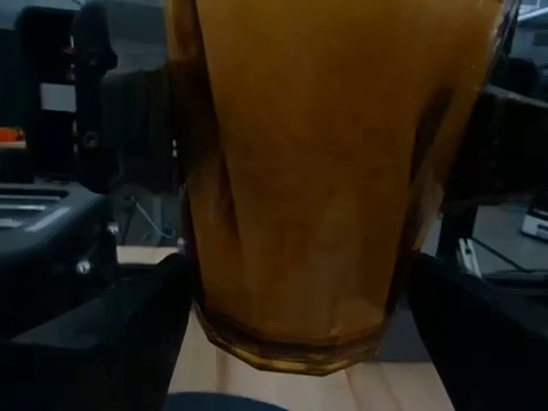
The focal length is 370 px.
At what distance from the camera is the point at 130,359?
68mm

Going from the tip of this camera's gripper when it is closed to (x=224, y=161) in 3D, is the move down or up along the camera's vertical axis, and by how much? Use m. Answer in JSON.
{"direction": "up", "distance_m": 0.029}

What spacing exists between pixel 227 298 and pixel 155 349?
0.83 inches

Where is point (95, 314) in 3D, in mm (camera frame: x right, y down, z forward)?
(-33, 20, 67)

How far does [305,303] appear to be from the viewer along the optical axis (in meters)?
0.089

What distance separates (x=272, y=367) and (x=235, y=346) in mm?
11

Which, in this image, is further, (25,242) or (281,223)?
(25,242)

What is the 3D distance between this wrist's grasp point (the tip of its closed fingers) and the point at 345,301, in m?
0.021

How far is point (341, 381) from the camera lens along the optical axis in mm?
397

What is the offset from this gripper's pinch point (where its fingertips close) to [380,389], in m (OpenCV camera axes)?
(0.103, 0.175, 0.277)

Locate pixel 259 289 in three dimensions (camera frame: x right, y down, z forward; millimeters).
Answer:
(-3, 20, 89)

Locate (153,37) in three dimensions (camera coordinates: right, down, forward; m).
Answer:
(-0.036, -0.051, 0.112)

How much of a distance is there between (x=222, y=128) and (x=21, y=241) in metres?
0.313

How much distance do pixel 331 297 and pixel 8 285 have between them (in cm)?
28.1

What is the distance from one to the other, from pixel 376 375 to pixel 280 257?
38.7 cm

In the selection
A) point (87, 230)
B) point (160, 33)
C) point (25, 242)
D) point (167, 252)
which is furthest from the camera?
point (167, 252)

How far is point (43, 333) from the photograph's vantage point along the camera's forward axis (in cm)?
6.0

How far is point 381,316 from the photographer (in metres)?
0.094

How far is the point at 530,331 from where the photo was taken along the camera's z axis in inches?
2.47

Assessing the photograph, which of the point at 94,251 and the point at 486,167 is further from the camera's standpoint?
the point at 94,251

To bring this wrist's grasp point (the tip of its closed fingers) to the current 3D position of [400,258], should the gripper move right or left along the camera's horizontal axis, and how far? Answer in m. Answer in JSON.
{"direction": "right", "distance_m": 0.020}

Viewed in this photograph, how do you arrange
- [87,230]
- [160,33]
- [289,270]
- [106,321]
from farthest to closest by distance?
[87,230] → [160,33] → [289,270] → [106,321]

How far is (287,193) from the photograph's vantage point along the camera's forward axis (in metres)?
0.078

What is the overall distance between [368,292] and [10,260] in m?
0.289

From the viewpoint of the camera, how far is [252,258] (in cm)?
8.5

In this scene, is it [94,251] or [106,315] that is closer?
[106,315]

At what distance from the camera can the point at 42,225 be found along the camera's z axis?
34.8 centimetres
